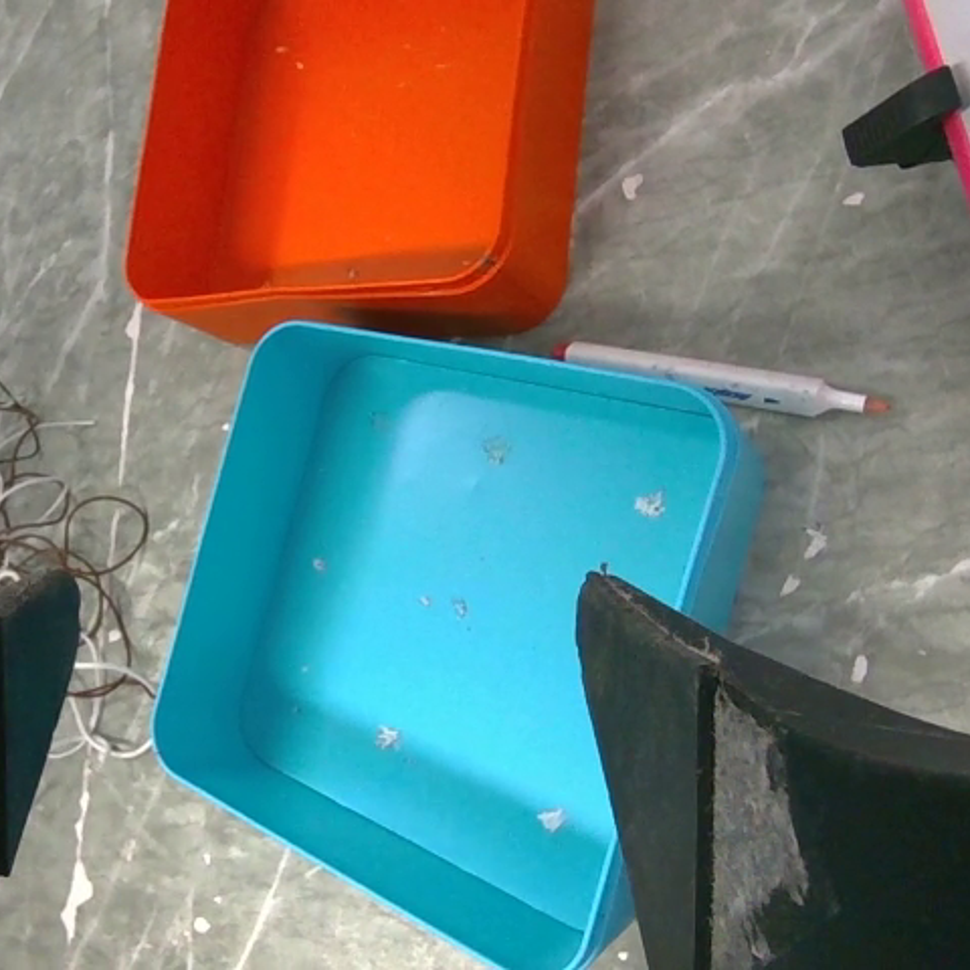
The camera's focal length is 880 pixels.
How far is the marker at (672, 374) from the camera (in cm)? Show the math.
Real size ~ 11.0 cm
Edge pixels: (553, 356), (889, 409)
Size in the image = sqrt((889 - 553)**2 + (409 - 356)**2) = 340 px
Depth = focal length * real size / size in the image = 880 * 11.0 / 340 = 28.5 cm
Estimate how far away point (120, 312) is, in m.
0.476
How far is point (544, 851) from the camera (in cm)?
31.1
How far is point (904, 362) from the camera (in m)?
0.275
